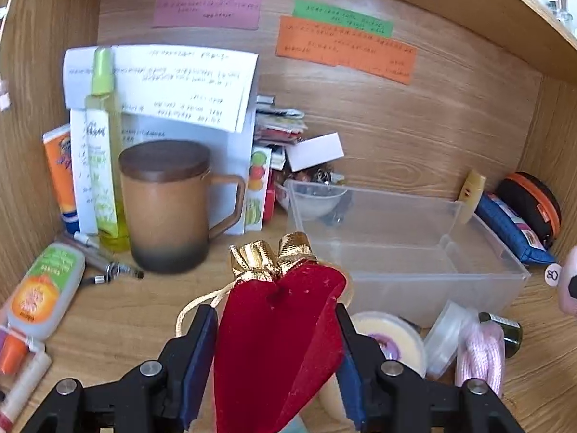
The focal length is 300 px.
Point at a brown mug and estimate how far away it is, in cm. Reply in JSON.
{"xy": [167, 178], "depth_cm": 22.8}
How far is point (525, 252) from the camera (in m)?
0.333
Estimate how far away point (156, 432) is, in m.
0.056
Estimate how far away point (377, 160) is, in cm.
45.0
